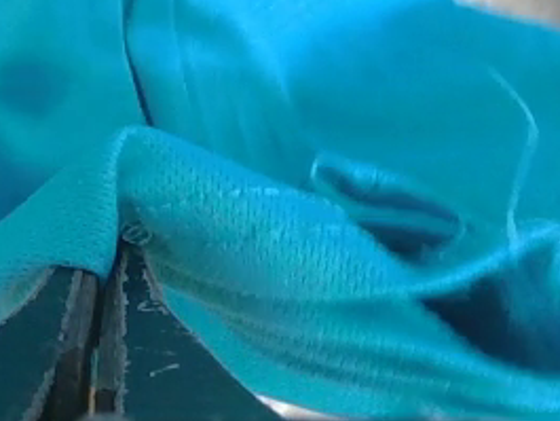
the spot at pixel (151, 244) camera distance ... 0.143 m.
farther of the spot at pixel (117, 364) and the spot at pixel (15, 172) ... The spot at pixel (15, 172).
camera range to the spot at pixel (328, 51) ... 0.263 m.
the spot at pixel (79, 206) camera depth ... 0.133 m.
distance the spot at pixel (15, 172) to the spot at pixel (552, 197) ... 0.129 m.
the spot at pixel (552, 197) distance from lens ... 0.180 m.
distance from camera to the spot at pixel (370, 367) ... 0.153 m.
